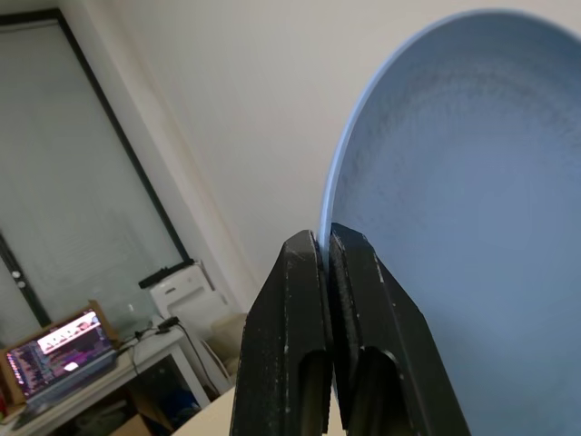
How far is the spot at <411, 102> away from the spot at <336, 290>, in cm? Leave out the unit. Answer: 8.3
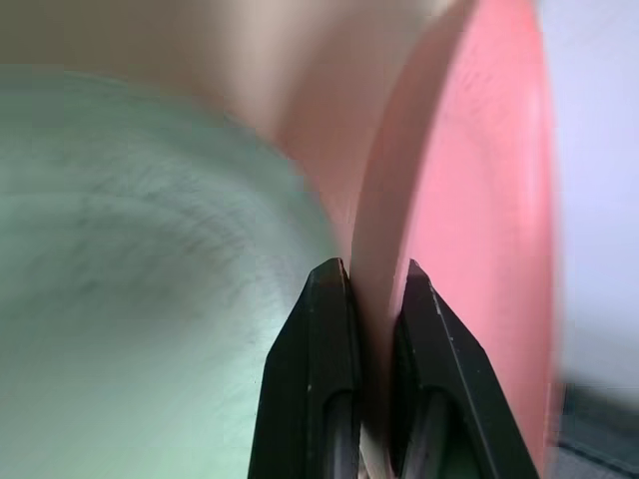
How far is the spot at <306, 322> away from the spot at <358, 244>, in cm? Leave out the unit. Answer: 1.9
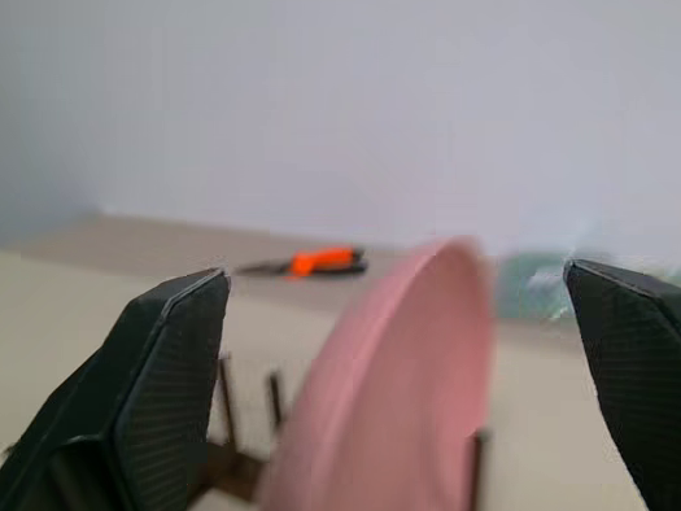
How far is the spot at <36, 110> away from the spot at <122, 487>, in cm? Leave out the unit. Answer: 95.7
